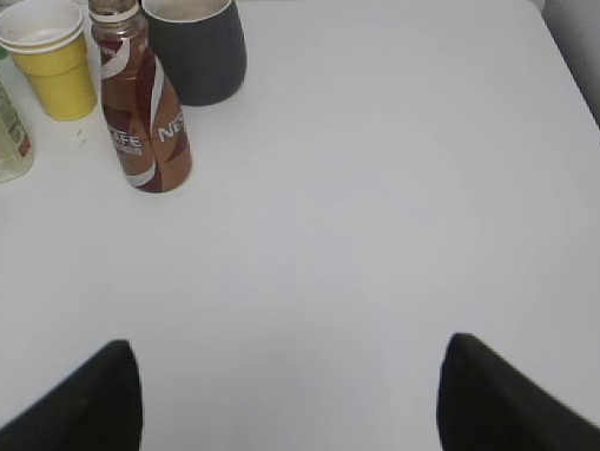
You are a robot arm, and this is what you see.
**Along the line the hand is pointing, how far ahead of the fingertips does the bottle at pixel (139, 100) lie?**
Roughly 31 cm.

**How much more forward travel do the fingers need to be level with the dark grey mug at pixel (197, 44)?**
The dark grey mug at pixel (197, 44) is 41 cm ahead.

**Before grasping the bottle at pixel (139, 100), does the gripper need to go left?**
yes

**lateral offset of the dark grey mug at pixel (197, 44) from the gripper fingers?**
Looks like 7 cm left.

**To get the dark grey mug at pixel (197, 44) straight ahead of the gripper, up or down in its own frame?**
In the gripper's frame, pointing straight at the dark grey mug at pixel (197, 44) requires the gripper to move up.

